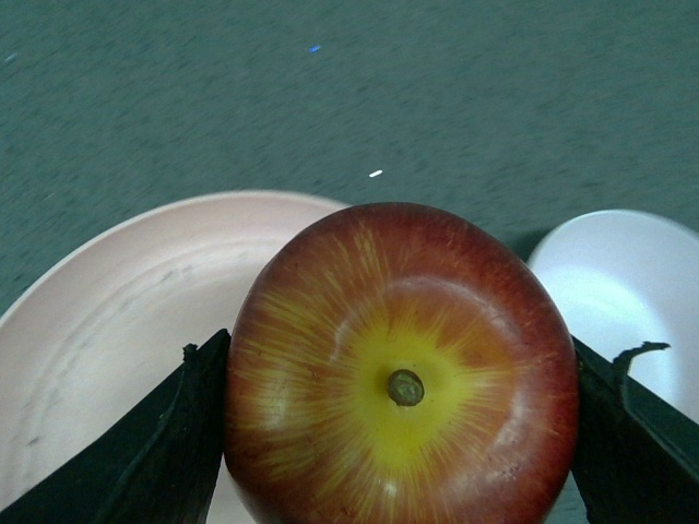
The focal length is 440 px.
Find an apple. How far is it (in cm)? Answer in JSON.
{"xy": [401, 388], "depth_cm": 7.4}
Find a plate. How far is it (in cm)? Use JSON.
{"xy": [161, 281], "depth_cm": 19.6}
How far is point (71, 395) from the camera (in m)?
0.18
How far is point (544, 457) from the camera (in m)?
0.07
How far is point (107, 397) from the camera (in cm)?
17.8
